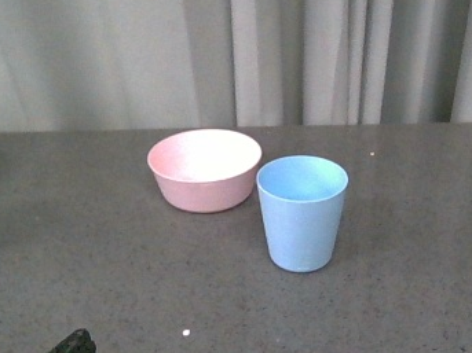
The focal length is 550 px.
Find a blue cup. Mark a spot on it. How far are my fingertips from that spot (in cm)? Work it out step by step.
Where the fingertips would meet: pixel (317, 342), depth ≈ 10.0 cm
Blue cup: pixel (303, 188), depth ≈ 50.1 cm
Ahead = object depth - fingertip depth = 50.1 - 10.0 = 40.1 cm
Right of the fingertips ≈ 1.9 cm
Down from the fingertips ≈ -5.0 cm
Straight-line distance = √(ahead² + right² + down²) = √(40.1² + 1.9² + (-5.0)²) = 40.5 cm
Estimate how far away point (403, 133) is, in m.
0.725
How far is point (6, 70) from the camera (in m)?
0.691
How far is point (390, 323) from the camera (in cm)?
43.1
